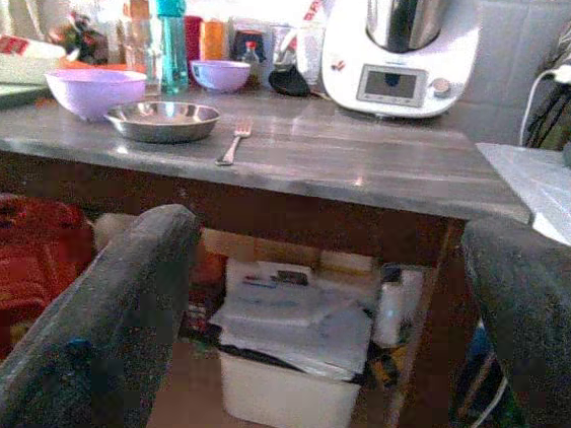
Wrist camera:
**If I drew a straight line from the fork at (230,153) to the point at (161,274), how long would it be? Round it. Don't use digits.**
Forty-four centimetres

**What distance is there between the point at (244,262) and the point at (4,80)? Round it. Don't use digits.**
Sixty-three centimetres

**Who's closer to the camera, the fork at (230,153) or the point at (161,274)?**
The point at (161,274)

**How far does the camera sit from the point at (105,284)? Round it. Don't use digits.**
Seven centimetres

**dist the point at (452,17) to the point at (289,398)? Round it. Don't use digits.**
Eighty-seven centimetres

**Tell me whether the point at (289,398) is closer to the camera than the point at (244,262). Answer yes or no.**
Yes

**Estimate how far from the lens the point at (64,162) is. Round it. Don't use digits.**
Fifty centimetres

